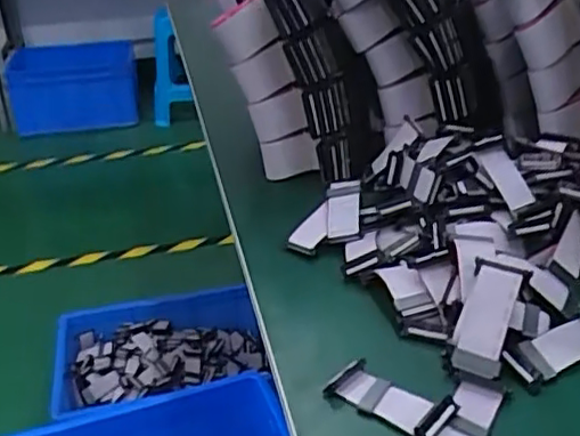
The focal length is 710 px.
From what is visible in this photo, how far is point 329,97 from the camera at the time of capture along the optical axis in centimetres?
81.7

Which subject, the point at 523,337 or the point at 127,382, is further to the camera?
the point at 127,382

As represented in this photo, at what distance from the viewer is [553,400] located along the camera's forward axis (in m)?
0.540

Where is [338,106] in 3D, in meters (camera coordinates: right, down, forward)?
(0.057, -0.130, 0.828)

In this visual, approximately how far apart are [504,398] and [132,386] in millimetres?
1132

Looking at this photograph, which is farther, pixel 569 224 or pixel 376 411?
pixel 569 224

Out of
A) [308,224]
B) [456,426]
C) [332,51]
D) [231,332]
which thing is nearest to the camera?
[456,426]

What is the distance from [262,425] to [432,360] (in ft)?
2.624

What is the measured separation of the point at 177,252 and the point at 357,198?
177.9 centimetres

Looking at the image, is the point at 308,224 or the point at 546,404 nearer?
the point at 546,404

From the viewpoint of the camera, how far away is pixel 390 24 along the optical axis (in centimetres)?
80.6

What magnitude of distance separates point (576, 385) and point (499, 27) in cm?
43.1

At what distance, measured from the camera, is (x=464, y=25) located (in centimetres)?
78.3

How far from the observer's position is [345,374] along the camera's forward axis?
56.1cm

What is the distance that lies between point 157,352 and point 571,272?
1.177 m

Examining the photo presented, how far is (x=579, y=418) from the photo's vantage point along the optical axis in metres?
0.522

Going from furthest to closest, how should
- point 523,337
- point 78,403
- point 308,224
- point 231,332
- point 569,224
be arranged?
point 231,332 > point 78,403 > point 308,224 > point 569,224 > point 523,337

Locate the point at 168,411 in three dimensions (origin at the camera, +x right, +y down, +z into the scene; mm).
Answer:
(-224, 354, 1305)

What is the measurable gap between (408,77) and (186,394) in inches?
28.91

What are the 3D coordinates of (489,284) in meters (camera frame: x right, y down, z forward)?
(0.160, 0.054, 0.571)

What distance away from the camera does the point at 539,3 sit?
71.2cm

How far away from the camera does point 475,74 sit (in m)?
0.827

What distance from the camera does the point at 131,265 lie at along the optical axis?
97.82 inches
